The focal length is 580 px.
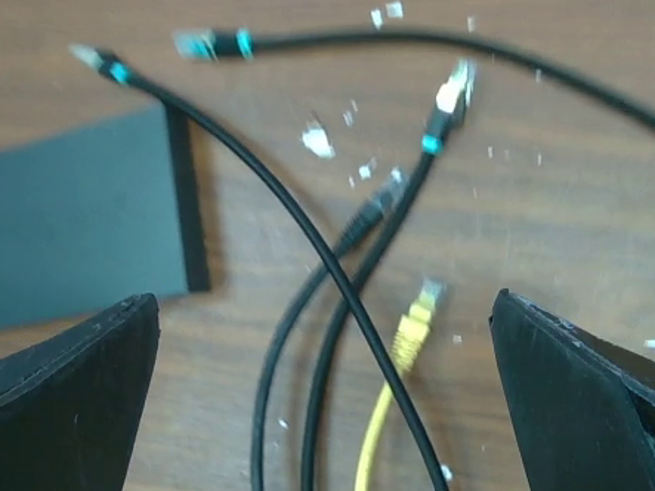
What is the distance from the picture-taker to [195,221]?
0.309m

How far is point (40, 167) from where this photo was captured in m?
0.318

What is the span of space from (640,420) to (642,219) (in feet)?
0.680

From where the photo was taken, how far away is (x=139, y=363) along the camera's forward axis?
13.4 cm

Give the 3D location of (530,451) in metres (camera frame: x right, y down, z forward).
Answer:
(0.042, 0.043, 0.121)

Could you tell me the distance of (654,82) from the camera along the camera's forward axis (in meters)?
0.261

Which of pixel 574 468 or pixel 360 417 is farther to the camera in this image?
pixel 360 417

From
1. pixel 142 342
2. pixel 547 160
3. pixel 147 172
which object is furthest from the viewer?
pixel 147 172

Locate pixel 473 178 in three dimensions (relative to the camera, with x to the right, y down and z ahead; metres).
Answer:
(0.071, -0.032, 0.280)

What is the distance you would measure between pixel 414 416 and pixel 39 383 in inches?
7.99

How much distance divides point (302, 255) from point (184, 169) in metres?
0.078

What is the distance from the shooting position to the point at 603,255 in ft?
0.858

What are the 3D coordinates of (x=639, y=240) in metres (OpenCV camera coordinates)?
(0.139, -0.002, 0.258)

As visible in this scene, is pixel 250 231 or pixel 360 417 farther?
pixel 250 231

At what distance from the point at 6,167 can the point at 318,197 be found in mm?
179

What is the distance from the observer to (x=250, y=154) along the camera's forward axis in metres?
0.307

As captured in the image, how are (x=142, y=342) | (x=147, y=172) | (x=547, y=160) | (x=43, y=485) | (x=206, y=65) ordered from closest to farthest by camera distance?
(x=43, y=485) → (x=142, y=342) → (x=547, y=160) → (x=147, y=172) → (x=206, y=65)

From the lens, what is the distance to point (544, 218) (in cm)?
27.0

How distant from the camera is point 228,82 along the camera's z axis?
320mm

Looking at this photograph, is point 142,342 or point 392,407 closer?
point 142,342

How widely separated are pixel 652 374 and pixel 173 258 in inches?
9.21

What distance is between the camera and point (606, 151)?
26.5 cm

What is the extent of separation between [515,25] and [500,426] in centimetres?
19.1
